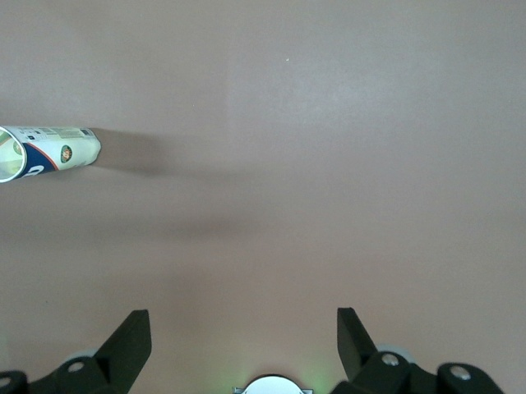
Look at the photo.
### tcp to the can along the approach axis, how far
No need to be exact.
29 centimeters.

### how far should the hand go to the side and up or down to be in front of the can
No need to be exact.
Left: 31 centimeters / up: 9 centimeters.

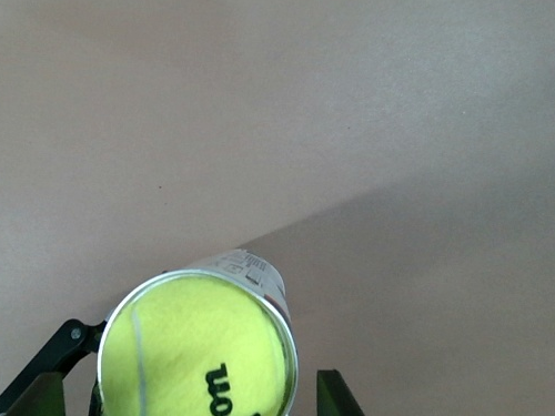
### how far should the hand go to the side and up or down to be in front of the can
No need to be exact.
Right: 3 centimeters / up: 3 centimeters.

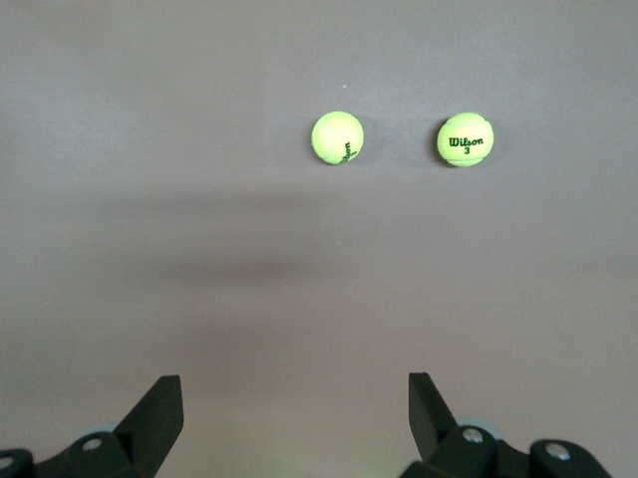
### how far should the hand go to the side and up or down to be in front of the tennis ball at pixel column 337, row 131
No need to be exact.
Right: 3 centimeters / up: 16 centimeters.

